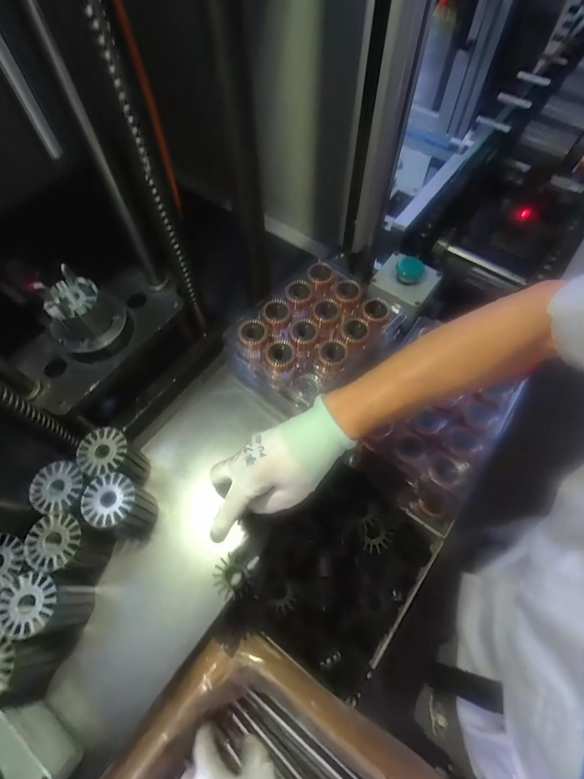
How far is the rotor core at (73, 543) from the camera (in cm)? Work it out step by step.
Edge pixels: (23, 553), (113, 543)
Actual size ≈ 9.5 cm
Size in pixels = √((113 − 23)² + (553 − 543)²) = 91 px
Focal length ≈ 390 px
Distance from the camera = focal length × actual size / size in pixels = 390 × 9.5 / 91 = 40.7 cm
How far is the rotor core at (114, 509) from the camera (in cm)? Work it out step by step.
Edge pixels: (79, 506), (157, 506)
Actual size ≈ 8.5 cm
Size in pixels = 157 − 79 = 78 px
Distance from the camera = focal length × actual size / size in pixels = 390 × 8.5 / 78 = 42.5 cm
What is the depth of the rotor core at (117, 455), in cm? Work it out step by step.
Edge pixels: (75, 460), (148, 460)
Actual size ≈ 8.4 cm
Size in pixels = 148 − 75 = 73 px
Distance from the camera = focal length × actual size / size in pixels = 390 × 8.4 / 73 = 44.9 cm
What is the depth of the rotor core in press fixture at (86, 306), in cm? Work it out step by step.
Edge pixels: (43, 290), (120, 346)
Actual size ≈ 9.9 cm
Size in pixels = √((120 − 43)² + (346 − 290)²) = 95 px
Distance from the camera = focal length × actual size / size in pixels = 390 × 9.9 / 95 = 40.6 cm
